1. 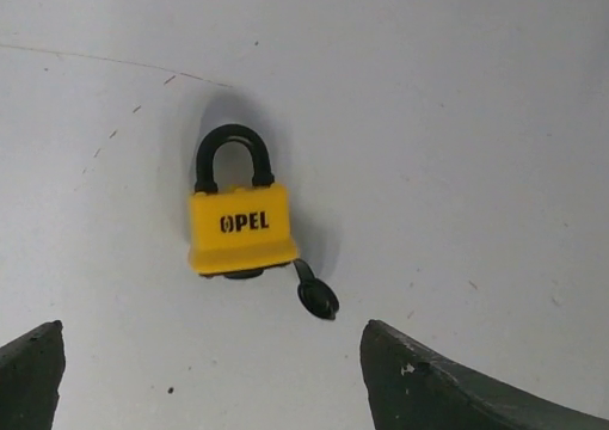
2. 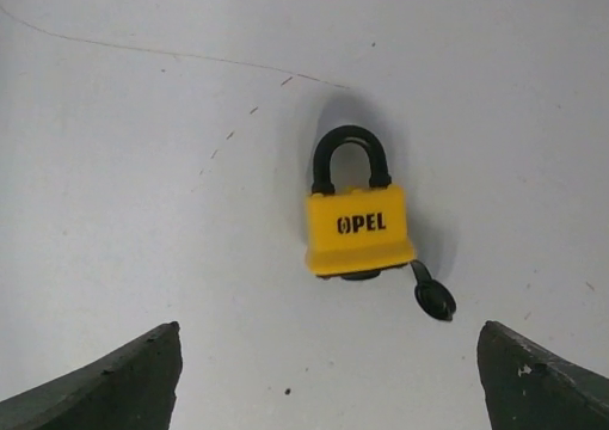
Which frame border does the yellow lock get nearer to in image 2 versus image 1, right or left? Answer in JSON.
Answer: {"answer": "right"}
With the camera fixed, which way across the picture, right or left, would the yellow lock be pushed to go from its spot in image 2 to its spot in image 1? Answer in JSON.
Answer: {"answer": "left"}
